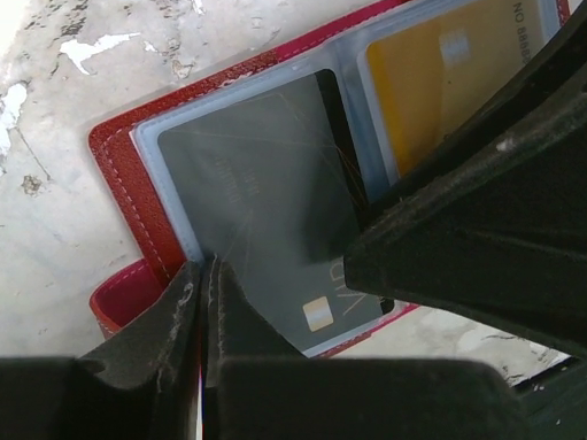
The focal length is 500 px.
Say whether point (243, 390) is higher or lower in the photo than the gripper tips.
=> lower
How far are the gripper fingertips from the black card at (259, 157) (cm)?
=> 3.7 cm
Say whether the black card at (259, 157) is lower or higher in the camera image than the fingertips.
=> higher
